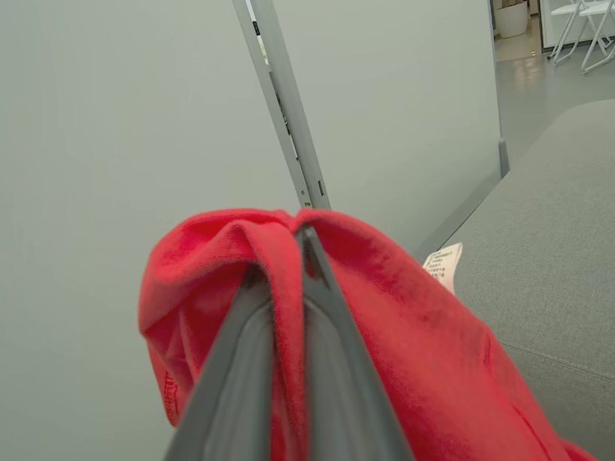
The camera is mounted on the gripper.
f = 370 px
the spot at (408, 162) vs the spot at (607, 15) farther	spot at (607, 15)
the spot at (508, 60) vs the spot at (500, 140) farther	spot at (508, 60)
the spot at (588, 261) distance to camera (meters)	0.566
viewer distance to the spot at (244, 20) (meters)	0.628
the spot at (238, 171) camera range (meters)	0.663
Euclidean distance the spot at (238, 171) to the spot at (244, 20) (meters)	0.268
